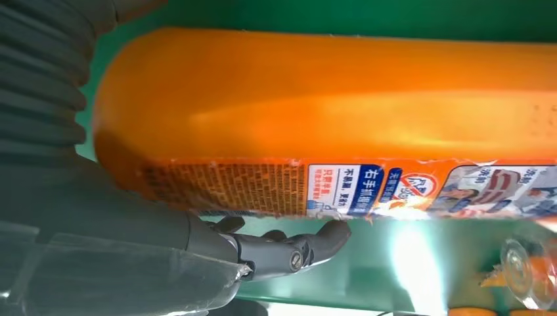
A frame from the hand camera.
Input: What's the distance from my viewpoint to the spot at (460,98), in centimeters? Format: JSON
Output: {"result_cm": 9.2}
